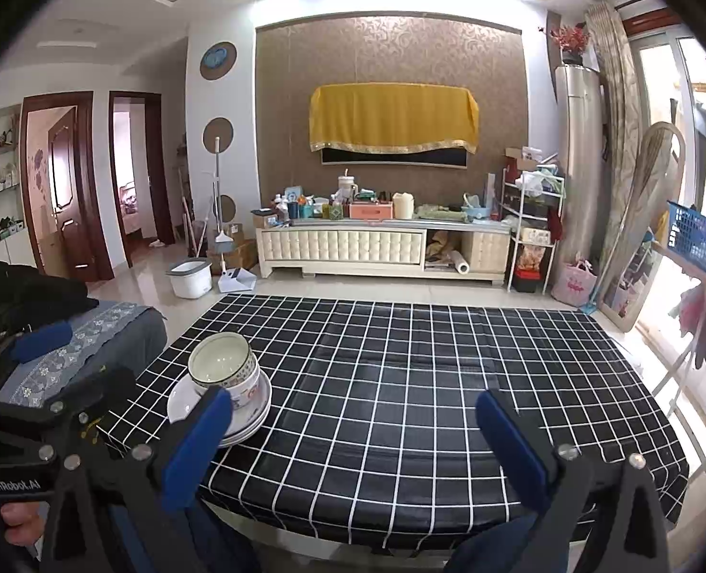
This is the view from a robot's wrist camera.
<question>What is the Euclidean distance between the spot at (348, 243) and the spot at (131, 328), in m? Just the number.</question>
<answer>1.42</answer>
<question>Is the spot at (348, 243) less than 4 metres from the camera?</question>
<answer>Yes.</answer>
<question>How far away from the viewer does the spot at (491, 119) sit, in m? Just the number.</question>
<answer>1.69</answer>
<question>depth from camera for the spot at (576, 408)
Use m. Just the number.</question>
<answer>0.40</answer>
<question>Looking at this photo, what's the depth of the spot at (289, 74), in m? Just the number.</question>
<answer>1.76</answer>
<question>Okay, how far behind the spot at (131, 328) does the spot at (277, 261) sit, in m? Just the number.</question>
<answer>1.32</answer>
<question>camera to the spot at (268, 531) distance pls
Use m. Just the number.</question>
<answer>0.49</answer>
